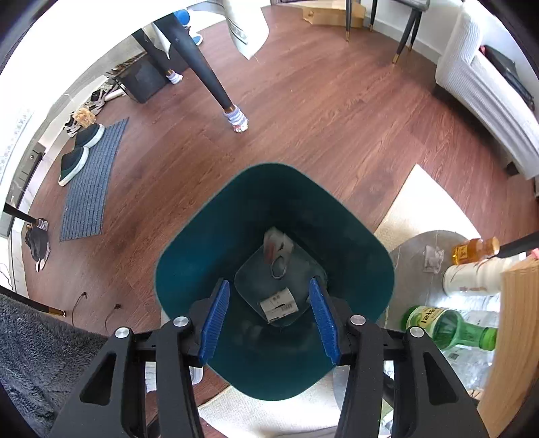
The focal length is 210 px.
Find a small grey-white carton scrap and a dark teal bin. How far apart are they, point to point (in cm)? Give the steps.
Small grey-white carton scrap: pixel (280, 305), depth ≈ 43.3 cm
Dark teal bin: pixel (236, 209), depth ≈ 27.7 cm
Offset across the image ≈ 20.8 cm
Depth offset = 43.3 - 27.7 = 15.6 cm
Distance = √(offset across the image² + depth offset²) = √(20.8² + 15.6²) = 26.0 cm
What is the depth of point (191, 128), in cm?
62.0
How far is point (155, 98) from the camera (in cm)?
71.5
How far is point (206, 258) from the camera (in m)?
0.315
